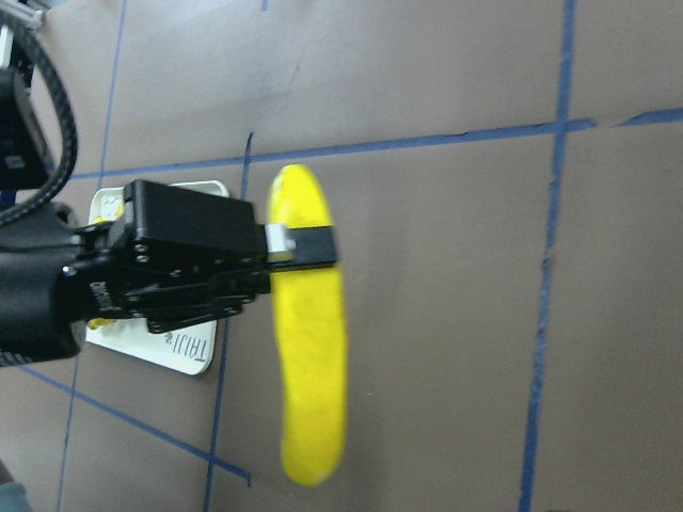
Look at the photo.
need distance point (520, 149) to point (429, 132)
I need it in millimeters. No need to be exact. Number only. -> 97
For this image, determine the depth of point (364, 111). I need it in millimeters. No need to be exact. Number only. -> 554
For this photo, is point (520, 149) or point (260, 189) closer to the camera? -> point (520, 149)
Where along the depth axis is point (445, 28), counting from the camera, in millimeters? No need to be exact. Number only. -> 501
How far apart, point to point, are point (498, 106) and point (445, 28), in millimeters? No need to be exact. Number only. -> 110
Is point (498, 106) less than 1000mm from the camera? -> yes
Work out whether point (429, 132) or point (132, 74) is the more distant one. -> point (132, 74)
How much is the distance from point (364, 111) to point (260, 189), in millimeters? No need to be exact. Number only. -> 177
